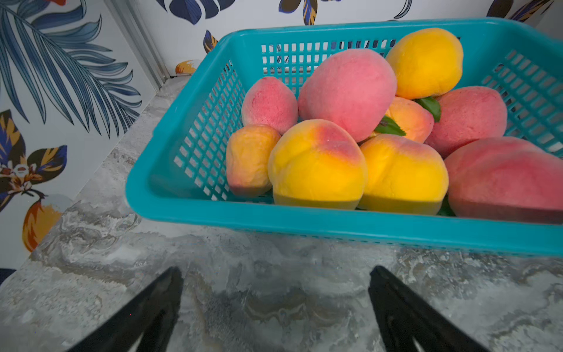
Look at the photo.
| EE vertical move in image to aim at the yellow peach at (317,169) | up |
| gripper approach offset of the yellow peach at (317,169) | 1.9 inches |
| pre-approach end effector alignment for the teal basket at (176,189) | left: 3.0 inches / up: 0.2 inches |
